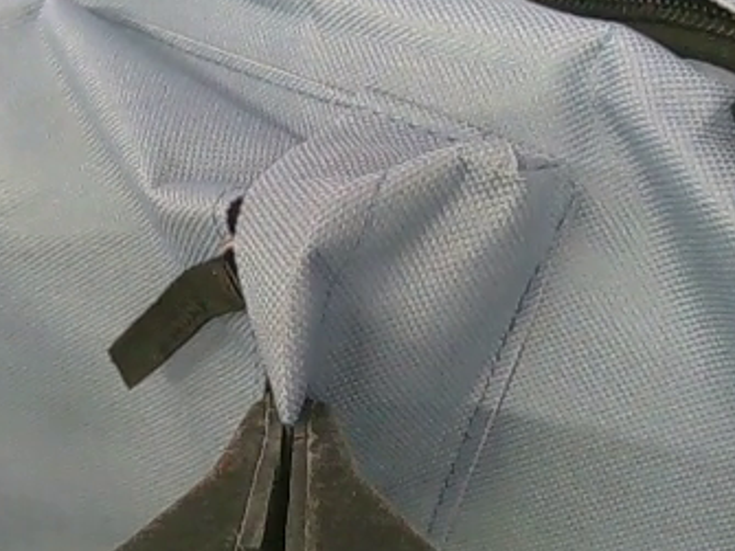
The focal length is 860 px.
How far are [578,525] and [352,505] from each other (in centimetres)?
7.2

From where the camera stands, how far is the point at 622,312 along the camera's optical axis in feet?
0.480

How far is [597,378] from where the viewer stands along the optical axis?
0.148 m

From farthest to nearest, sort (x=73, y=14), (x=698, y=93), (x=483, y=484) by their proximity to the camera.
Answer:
1. (x=73, y=14)
2. (x=483, y=484)
3. (x=698, y=93)

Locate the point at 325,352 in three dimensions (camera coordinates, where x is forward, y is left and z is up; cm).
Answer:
(13.6, 0.7, -1.2)

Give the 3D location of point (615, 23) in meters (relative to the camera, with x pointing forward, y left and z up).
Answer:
(0.145, -0.041, 0.042)

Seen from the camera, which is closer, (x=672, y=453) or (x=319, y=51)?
(x=672, y=453)

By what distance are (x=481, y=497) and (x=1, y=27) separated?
0.142 metres

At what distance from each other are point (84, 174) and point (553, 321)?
0.101m

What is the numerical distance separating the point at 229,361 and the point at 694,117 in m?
0.096

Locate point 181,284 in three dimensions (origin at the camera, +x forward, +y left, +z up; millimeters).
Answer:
(166, 36, -2)

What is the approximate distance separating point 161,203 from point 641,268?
89 mm

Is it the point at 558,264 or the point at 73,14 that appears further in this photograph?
the point at 73,14

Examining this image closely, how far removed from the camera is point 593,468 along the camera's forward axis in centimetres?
15.0

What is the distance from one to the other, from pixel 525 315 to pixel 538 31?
4.8 cm

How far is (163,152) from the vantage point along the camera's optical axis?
0.551 feet

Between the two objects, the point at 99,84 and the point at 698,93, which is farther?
the point at 99,84

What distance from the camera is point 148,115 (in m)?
0.172

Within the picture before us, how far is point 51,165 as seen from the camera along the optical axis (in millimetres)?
183

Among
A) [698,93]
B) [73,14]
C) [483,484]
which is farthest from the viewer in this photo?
[73,14]

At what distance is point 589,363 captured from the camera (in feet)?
0.487

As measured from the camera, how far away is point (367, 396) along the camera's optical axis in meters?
0.143

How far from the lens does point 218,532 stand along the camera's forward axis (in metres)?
0.087
